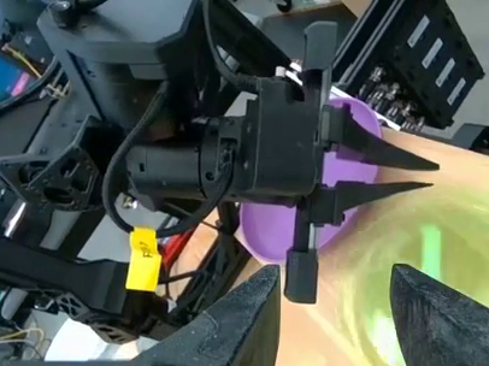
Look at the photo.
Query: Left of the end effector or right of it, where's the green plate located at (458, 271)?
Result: Right.
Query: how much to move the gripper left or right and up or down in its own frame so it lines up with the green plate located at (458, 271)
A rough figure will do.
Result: 10 cm to the right; 8 cm down.
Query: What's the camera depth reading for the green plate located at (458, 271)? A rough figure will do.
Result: 28 cm.
